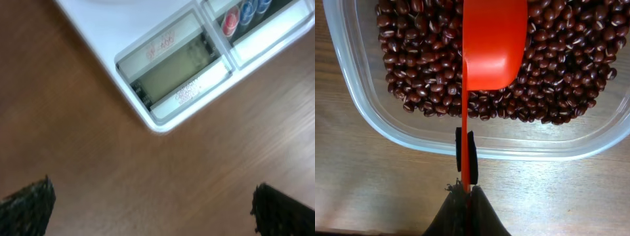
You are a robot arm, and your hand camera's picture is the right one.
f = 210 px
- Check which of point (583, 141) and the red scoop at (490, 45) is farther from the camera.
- point (583, 141)
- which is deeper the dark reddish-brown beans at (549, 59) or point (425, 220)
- point (425, 220)
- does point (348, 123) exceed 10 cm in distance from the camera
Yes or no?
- yes
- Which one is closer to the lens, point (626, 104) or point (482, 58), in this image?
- point (482, 58)
